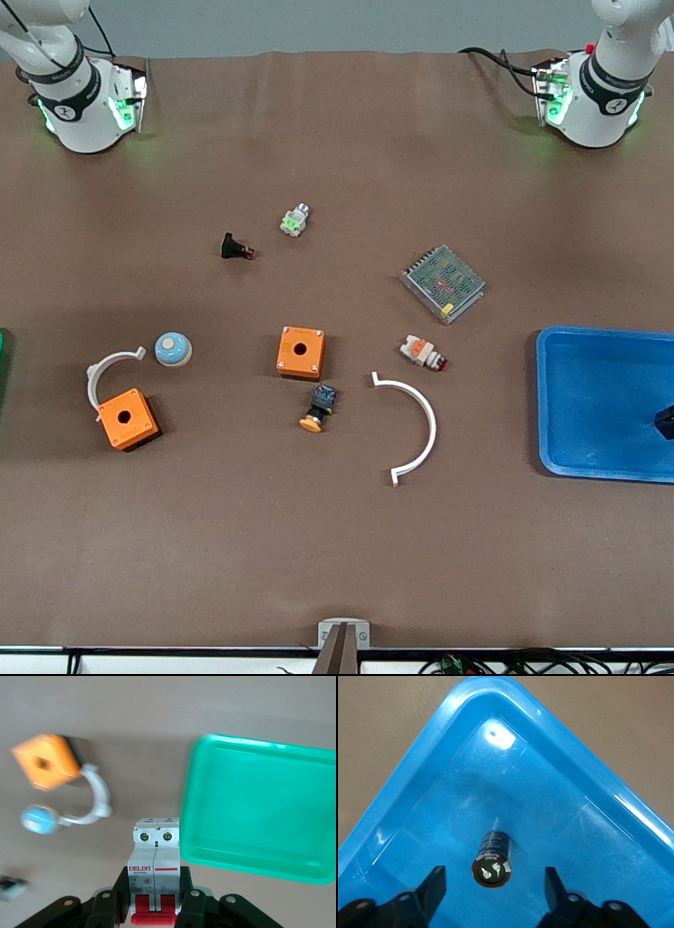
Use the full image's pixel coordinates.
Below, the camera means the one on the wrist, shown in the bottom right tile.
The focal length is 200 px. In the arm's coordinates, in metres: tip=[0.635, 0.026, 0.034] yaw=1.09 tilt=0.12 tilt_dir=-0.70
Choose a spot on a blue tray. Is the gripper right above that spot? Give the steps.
Blue tray: at (416, 781)
Spot straight below the gripper: (495, 881)
Offset right in the image ≈ -0.065 m
Offset up in the image ≈ 0.080 m
Image right, in the arm's axes = (cos(yaw), sin(yaw)) = (cos(1.09), sin(1.09)) = (0.462, 0.887)
Image up, in the arm's axes = (-sin(yaw), cos(yaw)) = (-0.887, 0.462)
Move = offset right * image right + offset up * image up = -0.065 * (0.462, 0.887) + 0.080 * (-0.887, 0.462) = (-0.101, -0.021) m
New position = tip + move = (0.635, 0.026) + (-0.101, -0.021) = (0.534, 0.005) m
Length of the move = sqrt((-0.101)^2 + (-0.021)^2) = 0.103 m
Lined up (within 0.02 m)? 0.103 >= 0.02, so no
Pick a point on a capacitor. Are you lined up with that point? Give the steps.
Capacitor: at (494, 857)
Spot straight below the gripper: (495, 881)
Offset right in the image ≈ 0.001 m
Offset up in the image ≈ 0.026 m
Image right, in the arm's axes = (cos(yaw), sin(yaw)) = (cos(1.09), sin(1.09)) = (0.462, 0.887)
Image up, in the arm's axes = (-sin(yaw), cos(yaw)) = (-0.887, 0.462)
Move = offset right * image right + offset up * image up = 0.001 * (0.462, 0.887) + 0.026 * (-0.887, 0.462) = (-0.023, 0.013) m
New position = tip + move = (0.635, 0.026) + (-0.023, 0.013) = (0.612, 0.039) m
Length of the move = sqrt((-0.023)^2 + 0.013^2) = 0.026 m
Lined up (within 0.02 m)? 0.026 >= 0.02, so no
